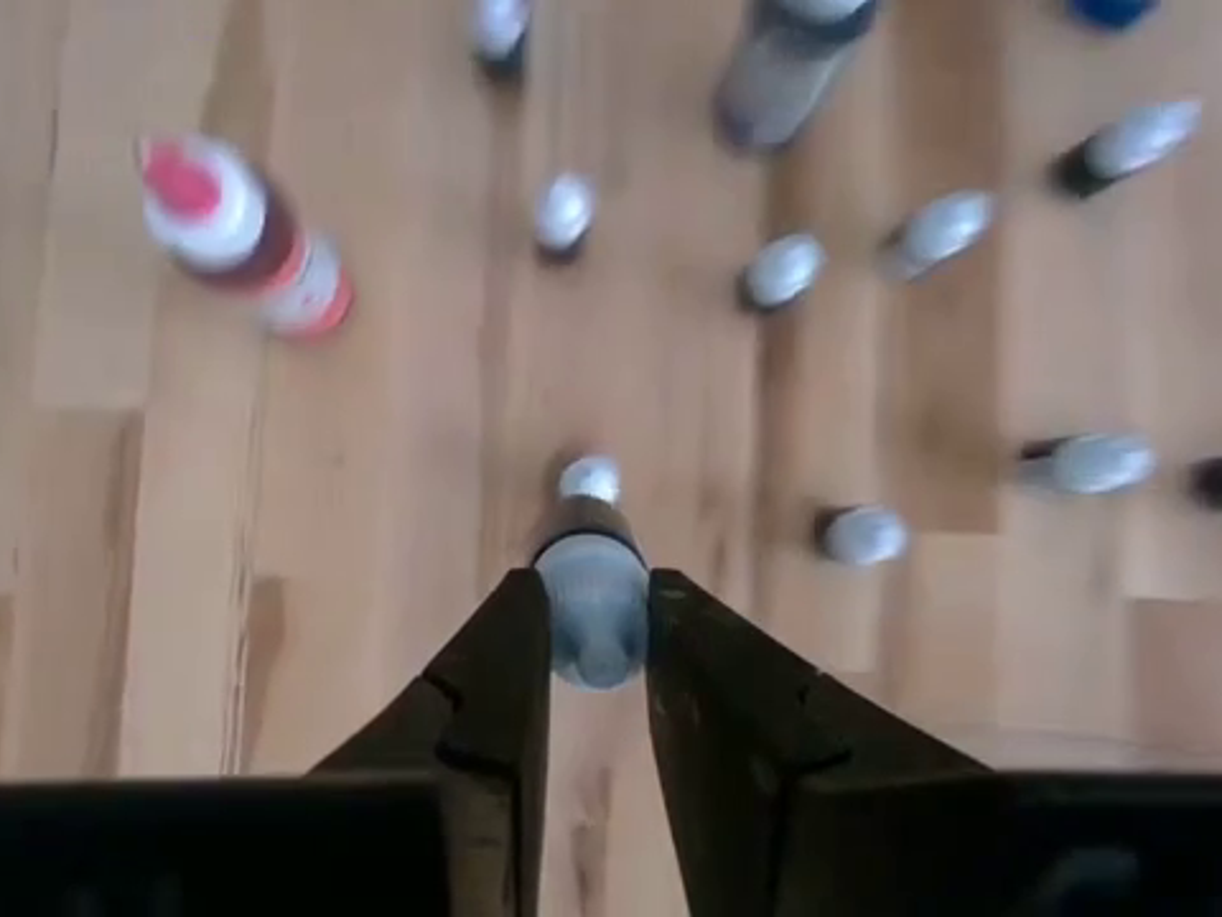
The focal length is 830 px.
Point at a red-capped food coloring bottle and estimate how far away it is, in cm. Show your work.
Pixel: (222, 225)
Edge pixels: (199, 277), (276, 192)
Apparent size = √((276 - 199)² + (277 - 192)²) = 115 px
Actual size ≈ 3.1 cm
Distance = focal length × actual size / apparent size = 830 × 3.1 / 115 = 22.4 cm
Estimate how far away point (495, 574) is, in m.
0.30
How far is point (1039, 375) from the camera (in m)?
0.29
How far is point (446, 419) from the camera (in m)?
0.30
